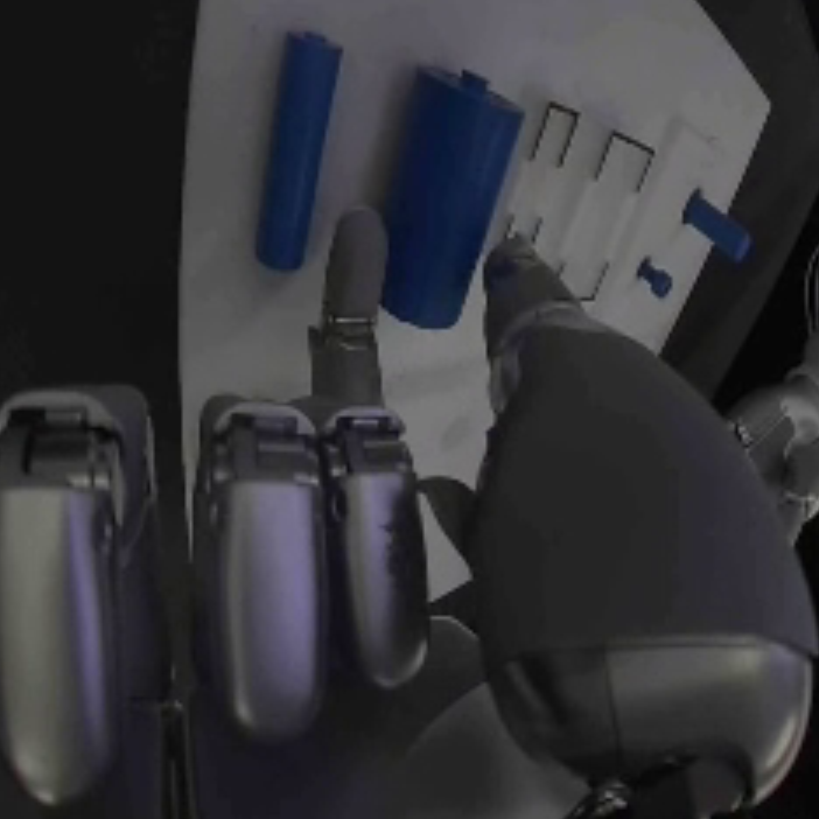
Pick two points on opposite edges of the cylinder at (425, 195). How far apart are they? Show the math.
Real size ≈ 3.0 cm
Opposite edges: (390, 187), (492, 212)
Size in pixels = sqrt((492 - 390)^2 + (212 - 187)^2) = 105 px
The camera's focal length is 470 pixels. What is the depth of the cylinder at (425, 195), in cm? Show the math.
Depth = focal length * real size / size in pixels = 470 * 3.0 / 105 = 13.4 cm
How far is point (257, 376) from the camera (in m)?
0.153
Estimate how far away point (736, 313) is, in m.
0.491
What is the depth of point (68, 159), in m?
0.091
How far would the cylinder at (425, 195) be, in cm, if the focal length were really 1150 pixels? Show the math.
Depth = focal length * real size / size in pixels = 1150 * 3.0 / 105 = 32.9 cm
